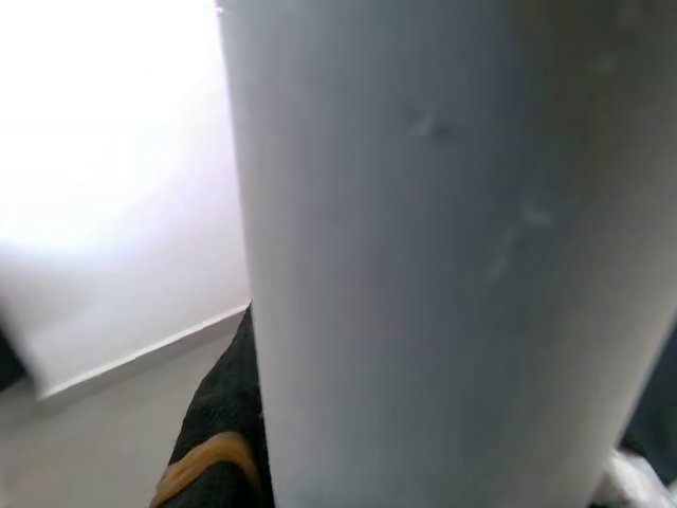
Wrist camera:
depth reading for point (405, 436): 61 mm
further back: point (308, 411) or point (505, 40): point (308, 411)
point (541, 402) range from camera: 57 mm
